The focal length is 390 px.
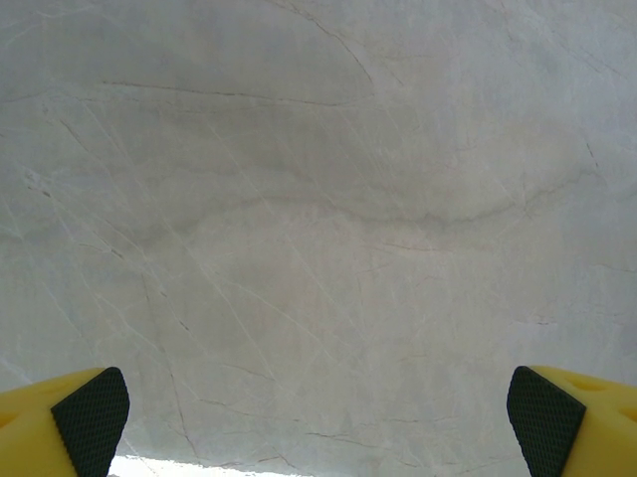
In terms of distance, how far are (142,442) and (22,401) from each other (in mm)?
99

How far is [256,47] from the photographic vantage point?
0.169 metres

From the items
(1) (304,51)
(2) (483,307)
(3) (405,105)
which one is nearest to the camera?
(1) (304,51)

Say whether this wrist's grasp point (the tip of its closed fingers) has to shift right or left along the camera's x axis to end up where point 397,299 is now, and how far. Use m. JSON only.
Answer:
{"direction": "right", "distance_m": 0.042}

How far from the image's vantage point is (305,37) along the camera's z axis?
17.7cm

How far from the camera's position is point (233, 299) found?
0.553ft

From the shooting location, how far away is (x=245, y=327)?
0.171 meters

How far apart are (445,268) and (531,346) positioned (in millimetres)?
83

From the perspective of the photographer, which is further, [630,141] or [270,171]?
[630,141]

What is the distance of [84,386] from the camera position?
7.8 centimetres

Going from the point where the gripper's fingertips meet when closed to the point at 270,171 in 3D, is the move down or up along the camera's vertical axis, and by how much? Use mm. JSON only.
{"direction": "up", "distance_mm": 65}

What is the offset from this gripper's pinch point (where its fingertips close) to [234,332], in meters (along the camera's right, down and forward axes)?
(-0.035, 0.005, 0.076)

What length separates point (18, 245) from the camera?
140 mm

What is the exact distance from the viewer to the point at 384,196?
0.194 m

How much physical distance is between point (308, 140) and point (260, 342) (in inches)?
3.68

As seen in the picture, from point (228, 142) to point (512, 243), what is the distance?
16.9cm

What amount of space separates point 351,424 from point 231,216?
11.7 centimetres

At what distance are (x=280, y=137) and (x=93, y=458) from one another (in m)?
0.134

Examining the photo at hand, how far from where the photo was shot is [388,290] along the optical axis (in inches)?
7.74

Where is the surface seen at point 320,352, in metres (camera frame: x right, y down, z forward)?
(0.004, 0.053, 0.184)

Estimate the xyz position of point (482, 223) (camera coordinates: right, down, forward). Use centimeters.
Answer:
(9.5, -0.9, 21.8)

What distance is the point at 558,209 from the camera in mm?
240

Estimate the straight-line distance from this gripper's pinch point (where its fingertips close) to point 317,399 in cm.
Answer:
10.0

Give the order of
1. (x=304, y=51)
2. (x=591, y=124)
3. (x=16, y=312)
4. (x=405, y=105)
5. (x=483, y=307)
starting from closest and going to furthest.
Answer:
(x=16, y=312), (x=304, y=51), (x=405, y=105), (x=483, y=307), (x=591, y=124)

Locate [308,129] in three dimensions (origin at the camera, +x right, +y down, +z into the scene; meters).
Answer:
(-0.002, -0.050, 0.179)

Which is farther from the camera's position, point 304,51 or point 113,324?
point 304,51
